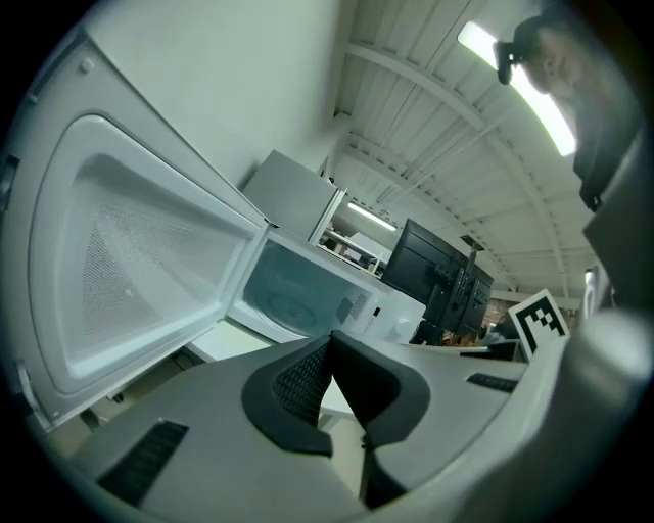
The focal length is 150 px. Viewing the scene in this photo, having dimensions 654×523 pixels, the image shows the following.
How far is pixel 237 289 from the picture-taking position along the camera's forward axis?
0.31 m

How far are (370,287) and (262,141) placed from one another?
1017 mm

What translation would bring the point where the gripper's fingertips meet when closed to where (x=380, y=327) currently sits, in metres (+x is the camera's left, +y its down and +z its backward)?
(-0.115, 0.107, -0.227)

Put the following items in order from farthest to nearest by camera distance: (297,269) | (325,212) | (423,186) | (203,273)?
(423,186) > (325,212) > (297,269) > (203,273)

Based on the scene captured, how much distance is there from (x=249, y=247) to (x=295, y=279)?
31.4 centimetres

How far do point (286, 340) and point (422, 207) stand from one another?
287.2cm

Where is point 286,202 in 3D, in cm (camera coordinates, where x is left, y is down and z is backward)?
(24.5, -33.3, -85.3)

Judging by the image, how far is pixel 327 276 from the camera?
59.1 cm

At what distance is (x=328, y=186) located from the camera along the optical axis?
3.006ft

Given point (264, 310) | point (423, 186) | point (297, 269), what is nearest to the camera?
point (264, 310)

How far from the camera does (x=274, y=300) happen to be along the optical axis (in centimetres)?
48.3

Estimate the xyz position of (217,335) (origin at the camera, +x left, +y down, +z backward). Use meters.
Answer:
(0.226, 0.155, -0.254)

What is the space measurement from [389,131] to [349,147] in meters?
0.70

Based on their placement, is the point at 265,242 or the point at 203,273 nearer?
the point at 203,273

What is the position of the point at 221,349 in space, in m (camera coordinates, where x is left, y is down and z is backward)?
(0.198, 0.167, -0.227)

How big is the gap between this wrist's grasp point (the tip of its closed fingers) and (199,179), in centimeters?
16.7

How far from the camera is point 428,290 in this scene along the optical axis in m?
1.08

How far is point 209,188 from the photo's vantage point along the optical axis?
0.11 m

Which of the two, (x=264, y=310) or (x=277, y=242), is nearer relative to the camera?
(x=277, y=242)

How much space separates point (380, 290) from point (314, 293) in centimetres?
29.2

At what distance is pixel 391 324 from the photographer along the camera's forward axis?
332 mm

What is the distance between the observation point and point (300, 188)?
869 mm

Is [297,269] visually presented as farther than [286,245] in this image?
Yes

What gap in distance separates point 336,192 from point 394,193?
197.1 cm

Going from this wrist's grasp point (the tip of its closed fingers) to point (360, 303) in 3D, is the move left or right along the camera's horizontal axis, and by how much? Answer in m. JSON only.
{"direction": "right", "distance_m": 0.076}

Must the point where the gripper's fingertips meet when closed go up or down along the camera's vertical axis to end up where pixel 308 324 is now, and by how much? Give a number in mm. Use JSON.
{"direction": "down", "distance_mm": 145}

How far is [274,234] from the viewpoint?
0.32 metres
